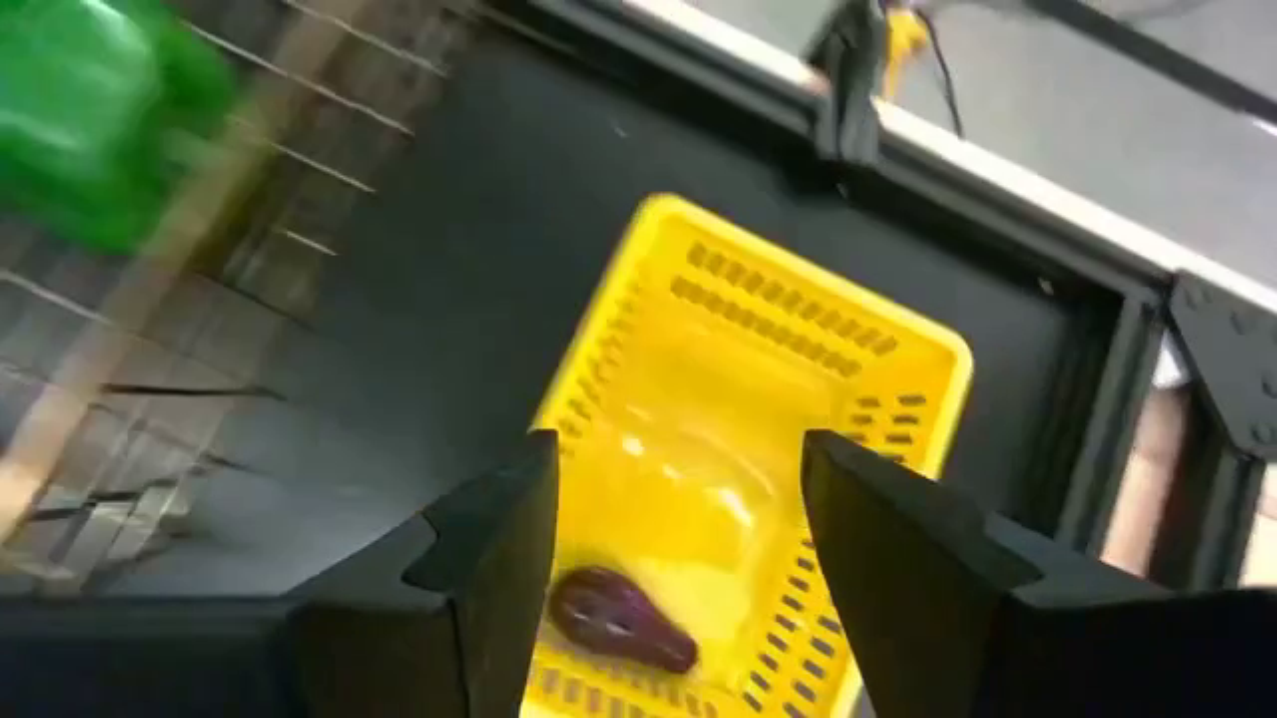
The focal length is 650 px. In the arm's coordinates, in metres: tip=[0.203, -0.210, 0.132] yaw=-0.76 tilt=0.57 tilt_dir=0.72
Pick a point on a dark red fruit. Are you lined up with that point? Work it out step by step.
Dark red fruit: pixel (605, 615)
Where the gripper would land: (642, 481)
Error right in the picture: about -0.012 m
Error up in the picture: about -0.044 m
Picture right, in the arm's axes = (cos(yaw), sin(yaw)) = (cos(-0.76), sin(-0.76)) = (0.725, -0.689)
Picture up, in the arm's axes = (-sin(yaw), cos(yaw)) = (0.689, 0.725)
Move = error right * picture right + error up * picture up = -0.012 * (0.725, -0.689) + (-0.044) * (0.689, 0.725) = (-0.039, -0.024) m
Target = tip + move = (0.203, -0.210) + (-0.039, -0.024) = (0.164, -0.234) m
Distance to move = sqrt((-0.039)^2 + (-0.024)^2) = 0.046 m
Lined up (within 0.02 m)? 0.046 >= 0.02, so no
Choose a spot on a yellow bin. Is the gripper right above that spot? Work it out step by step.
Yellow bin: pixel (739, 350)
Where the gripper would land: (642, 481)
Error right in the picture: about 0.037 m
Error up in the picture: about 0.051 m
Picture right, in the arm's axes = (cos(yaw), sin(yaw)) = (cos(-0.76), sin(-0.76)) = (0.725, -0.689)
Picture up, in the arm's axes = (-sin(yaw), cos(yaw)) = (0.689, 0.725)
Move = error right * picture right + error up * picture up = 0.037 * (0.725, -0.689) + 0.051 * (0.689, 0.725) = (0.062, 0.011) m
Target = tip + move = (0.203, -0.210) + (0.062, 0.011) = (0.265, -0.199) m
Distance to move = sqrt(0.062^2 + 0.011^2) = 0.063 m
Lined up (within 0.02 m)? 0.063 >= 0.02, so no
